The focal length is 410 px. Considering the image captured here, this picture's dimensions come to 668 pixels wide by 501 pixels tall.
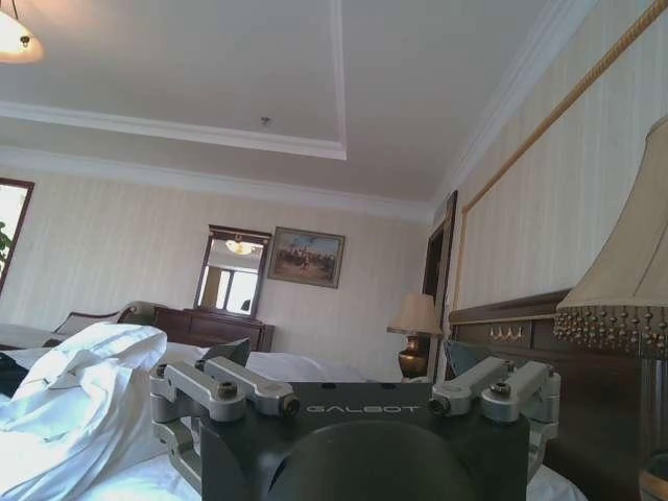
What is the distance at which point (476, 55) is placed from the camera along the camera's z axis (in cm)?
216.2

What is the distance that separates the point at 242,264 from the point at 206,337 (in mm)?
926

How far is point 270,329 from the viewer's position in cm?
424.0

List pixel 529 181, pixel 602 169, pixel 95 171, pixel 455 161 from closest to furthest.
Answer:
pixel 602 169 < pixel 529 181 < pixel 455 161 < pixel 95 171

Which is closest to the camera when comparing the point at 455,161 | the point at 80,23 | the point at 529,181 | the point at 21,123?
the point at 529,181

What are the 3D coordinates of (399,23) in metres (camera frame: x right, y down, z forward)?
(0.342, -1.143, 2.017)

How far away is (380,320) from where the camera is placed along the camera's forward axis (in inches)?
172.38

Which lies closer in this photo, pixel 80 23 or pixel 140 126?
pixel 80 23

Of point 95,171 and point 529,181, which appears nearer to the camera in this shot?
point 529,181

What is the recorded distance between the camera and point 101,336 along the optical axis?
115.3cm

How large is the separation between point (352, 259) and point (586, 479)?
3.54 meters

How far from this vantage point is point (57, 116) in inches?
153.09

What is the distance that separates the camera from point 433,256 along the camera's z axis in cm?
429.8

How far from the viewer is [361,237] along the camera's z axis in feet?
14.97

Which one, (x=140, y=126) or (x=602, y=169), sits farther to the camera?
(x=140, y=126)

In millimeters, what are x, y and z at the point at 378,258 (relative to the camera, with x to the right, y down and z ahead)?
(529, 53, 4511)

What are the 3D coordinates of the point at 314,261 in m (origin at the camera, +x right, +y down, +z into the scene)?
(-0.172, 0.087, 4.527)

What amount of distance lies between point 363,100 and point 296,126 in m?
0.92

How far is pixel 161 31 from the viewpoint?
99.50 inches

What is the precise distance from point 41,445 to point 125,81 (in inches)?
120.72

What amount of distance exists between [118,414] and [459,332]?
2026 mm

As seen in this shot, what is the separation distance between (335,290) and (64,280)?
3.08 m

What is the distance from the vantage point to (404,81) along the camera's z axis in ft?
8.16
